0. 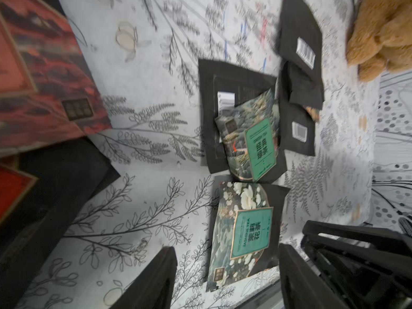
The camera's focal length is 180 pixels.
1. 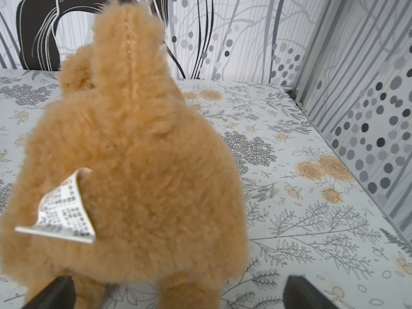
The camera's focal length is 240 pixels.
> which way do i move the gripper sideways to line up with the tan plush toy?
Left
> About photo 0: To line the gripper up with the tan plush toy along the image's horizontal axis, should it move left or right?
Right
